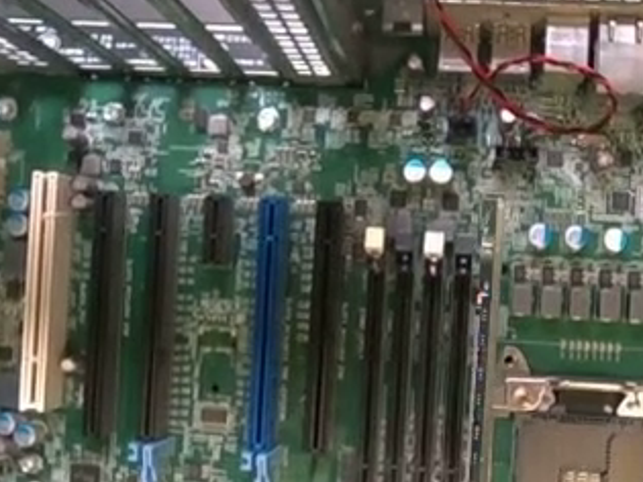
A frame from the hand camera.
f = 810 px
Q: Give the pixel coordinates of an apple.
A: I can't spot any apple.
Q: Locate the motherboard with one point.
A: x=205, y=411
Q: Where in the image do you see a socket, and how far from the camera (in mm)?
A: x=590, y=480, 274 millimetres
